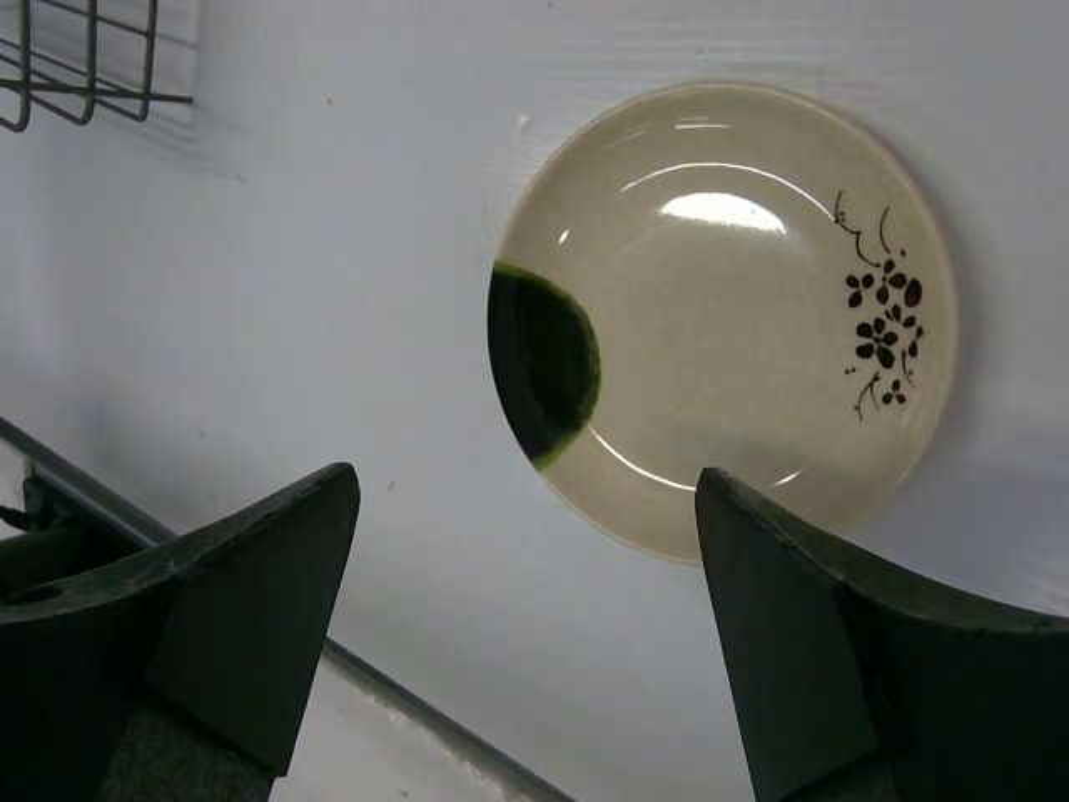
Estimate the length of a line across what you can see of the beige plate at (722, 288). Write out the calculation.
Actual span ≈ 15.0 cm
Edge pixels: (491, 360), (951, 274)
Apparent span = sqrt((951 - 491)^2 + (360 - 274)^2) = 468 px
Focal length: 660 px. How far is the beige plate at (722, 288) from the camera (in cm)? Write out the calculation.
Distance = focal length * actual span / apparent span = 660 * 15.0 / 468 = 21.2 cm
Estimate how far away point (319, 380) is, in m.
0.33
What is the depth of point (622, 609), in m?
0.26
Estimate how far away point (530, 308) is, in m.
0.24
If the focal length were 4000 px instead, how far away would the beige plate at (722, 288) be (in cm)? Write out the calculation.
Distance = focal length * actual span / apparent span = 4000 * 15.0 / 468 = 128.2 cm
